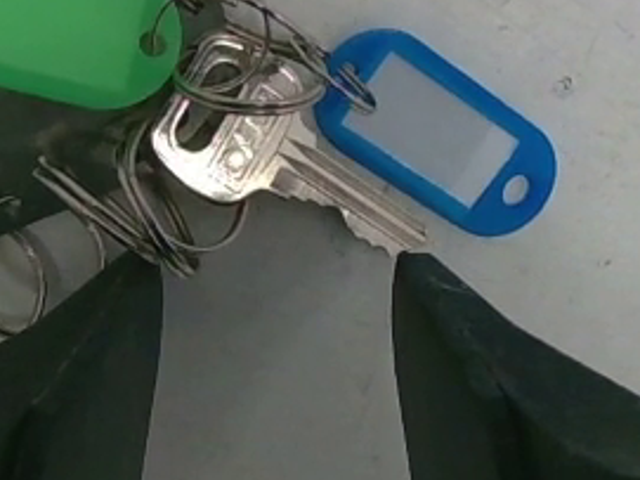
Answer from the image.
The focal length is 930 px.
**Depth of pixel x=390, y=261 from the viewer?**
Close to 0.163 m.

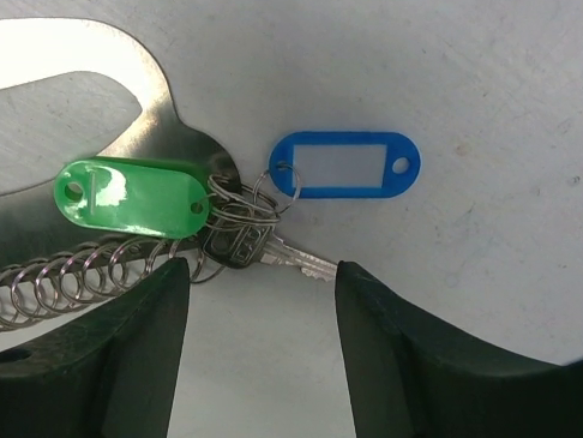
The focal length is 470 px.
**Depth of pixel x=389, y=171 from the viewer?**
Close to 0.156 m.

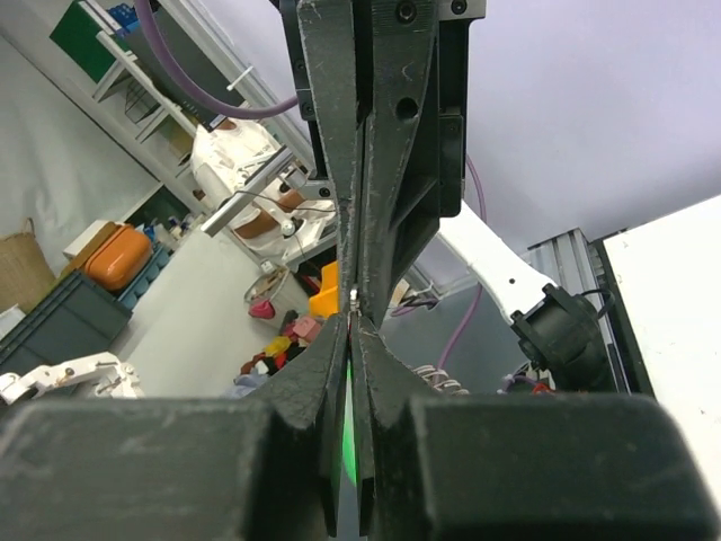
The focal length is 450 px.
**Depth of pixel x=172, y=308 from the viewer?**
Close to 2.456 m.

